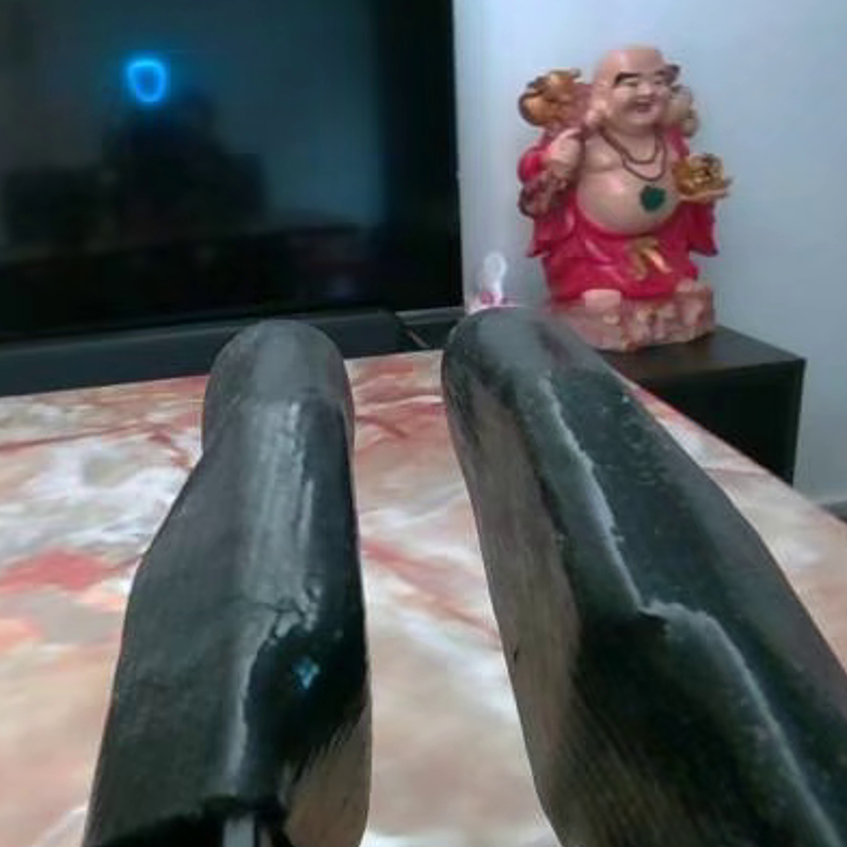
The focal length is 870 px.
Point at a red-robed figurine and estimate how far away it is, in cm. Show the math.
Pixel: (619, 199)
Edges: (599, 64), (654, 342)
Size in pixels = sqrt((654 - 599)**2 + (342 - 64)**2) = 283 px
True size ~ 42.9 cm
Depth = focal length * true size / size in pixels = 870 * 42.9 / 283 = 131.9 cm
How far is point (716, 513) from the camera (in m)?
0.066
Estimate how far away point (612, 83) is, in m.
1.282
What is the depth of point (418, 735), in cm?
30.9
